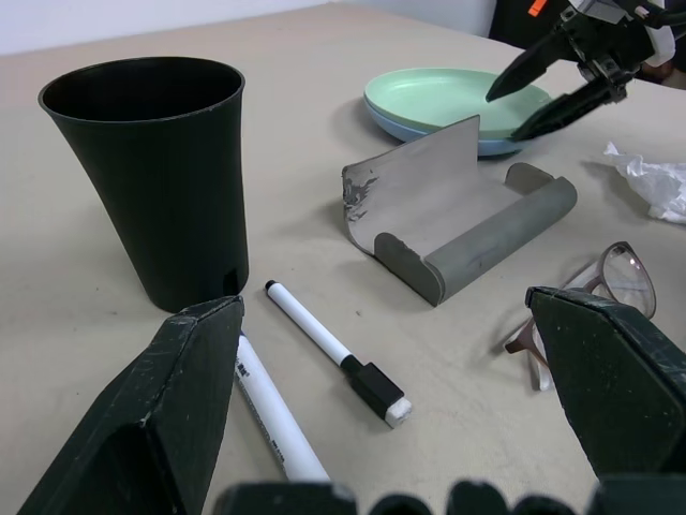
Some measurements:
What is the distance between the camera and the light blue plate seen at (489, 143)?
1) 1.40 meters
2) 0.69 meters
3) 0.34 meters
3
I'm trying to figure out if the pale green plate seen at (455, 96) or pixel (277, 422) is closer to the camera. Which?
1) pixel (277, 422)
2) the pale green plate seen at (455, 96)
1
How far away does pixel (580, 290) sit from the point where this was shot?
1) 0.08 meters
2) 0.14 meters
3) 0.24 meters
3
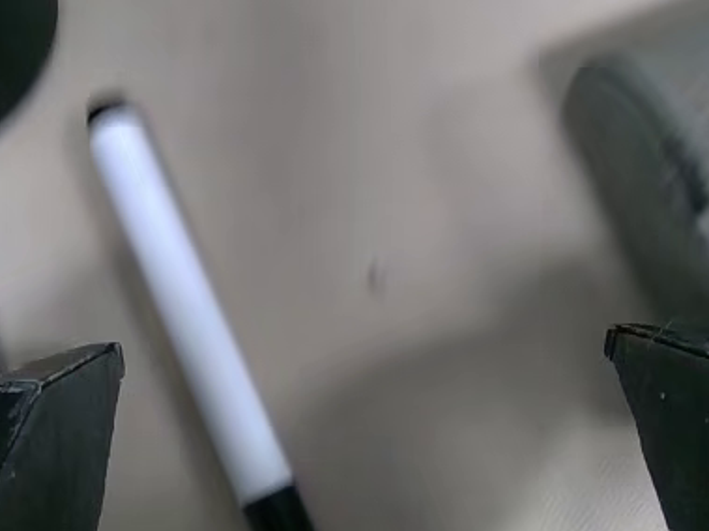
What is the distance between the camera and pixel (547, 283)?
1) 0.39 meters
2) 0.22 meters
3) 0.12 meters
3
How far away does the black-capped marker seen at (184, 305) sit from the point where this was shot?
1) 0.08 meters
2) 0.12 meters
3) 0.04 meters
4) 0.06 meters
2
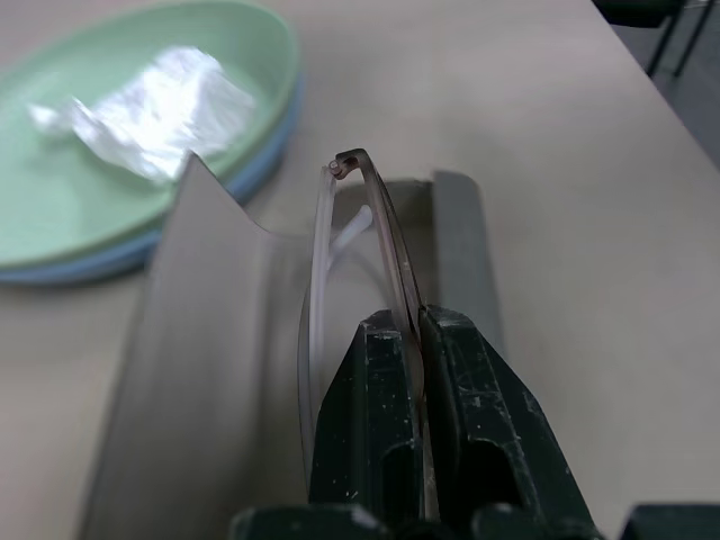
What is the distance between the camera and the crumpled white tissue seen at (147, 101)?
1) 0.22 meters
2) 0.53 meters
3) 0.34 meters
1
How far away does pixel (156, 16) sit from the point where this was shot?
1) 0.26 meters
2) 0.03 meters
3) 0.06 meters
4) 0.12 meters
1
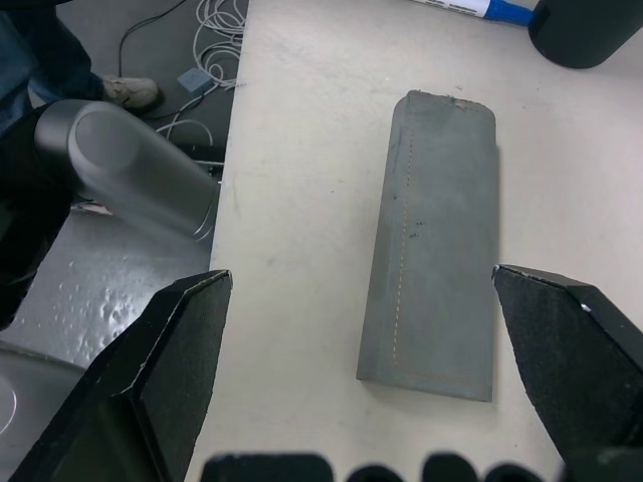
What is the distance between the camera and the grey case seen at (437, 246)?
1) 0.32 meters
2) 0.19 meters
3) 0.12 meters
2
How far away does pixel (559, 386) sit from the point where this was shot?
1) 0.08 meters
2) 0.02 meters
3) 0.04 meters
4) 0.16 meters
1
